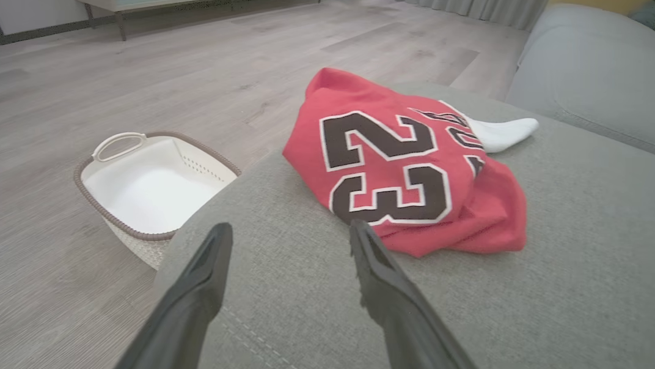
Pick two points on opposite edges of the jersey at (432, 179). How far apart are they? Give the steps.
True size: about 16.8 cm
Opposite edges: (290, 136), (525, 208)
Apparent size = sqrt((525 - 290)^2 + (208 - 136)^2) = 246 px
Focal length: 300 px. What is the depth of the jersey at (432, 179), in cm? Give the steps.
Depth = focal length * true size / apparent size = 300 * 16.8 / 246 = 20.5 cm
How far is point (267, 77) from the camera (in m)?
1.339
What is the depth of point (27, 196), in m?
0.712
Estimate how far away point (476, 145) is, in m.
0.212
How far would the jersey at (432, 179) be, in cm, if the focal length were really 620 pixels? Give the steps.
Depth = focal length * true size / apparent size = 620 * 16.8 / 246 = 42.3 cm
